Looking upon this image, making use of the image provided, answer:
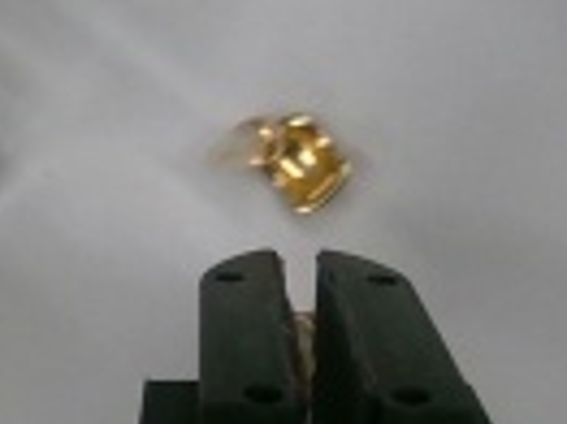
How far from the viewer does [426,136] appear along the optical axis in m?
0.132

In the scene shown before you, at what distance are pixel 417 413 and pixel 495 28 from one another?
72 mm

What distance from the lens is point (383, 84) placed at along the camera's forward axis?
5.19 inches

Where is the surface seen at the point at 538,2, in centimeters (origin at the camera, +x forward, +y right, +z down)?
(13.0, 3.4, -2.8)

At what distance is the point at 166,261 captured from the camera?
135 mm

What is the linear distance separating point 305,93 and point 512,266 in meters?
0.037

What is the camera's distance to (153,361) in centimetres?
13.5

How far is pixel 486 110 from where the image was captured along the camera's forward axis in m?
0.131

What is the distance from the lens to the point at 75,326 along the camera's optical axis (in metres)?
0.136

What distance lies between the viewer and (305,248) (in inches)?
5.26

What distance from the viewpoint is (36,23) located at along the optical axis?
13.3 cm

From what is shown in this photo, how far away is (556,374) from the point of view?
0.437 feet

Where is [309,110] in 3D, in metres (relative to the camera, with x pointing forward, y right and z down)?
(0.132, 0.003, -0.014)

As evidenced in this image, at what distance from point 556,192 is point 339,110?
32mm

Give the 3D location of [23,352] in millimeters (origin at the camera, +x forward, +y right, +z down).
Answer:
(136, -39, 21)

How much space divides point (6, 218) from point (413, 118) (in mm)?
60

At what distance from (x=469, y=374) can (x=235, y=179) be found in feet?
0.141
